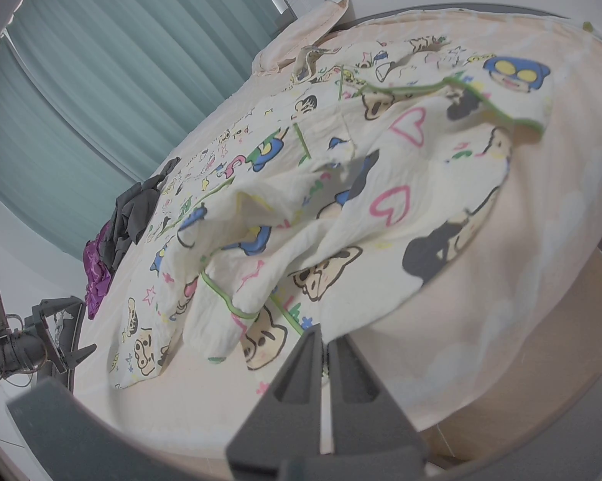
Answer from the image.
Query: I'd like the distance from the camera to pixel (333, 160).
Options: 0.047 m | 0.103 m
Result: 0.103 m
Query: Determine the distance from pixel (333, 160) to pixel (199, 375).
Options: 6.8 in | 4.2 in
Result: 6.8 in
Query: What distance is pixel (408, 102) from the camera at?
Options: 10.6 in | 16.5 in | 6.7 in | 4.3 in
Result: 4.3 in
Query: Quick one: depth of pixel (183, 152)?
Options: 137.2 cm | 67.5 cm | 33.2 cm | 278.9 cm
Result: 67.5 cm
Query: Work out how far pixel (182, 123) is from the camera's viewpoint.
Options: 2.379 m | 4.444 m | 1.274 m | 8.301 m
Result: 1.274 m
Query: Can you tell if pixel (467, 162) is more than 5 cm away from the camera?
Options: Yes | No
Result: Yes
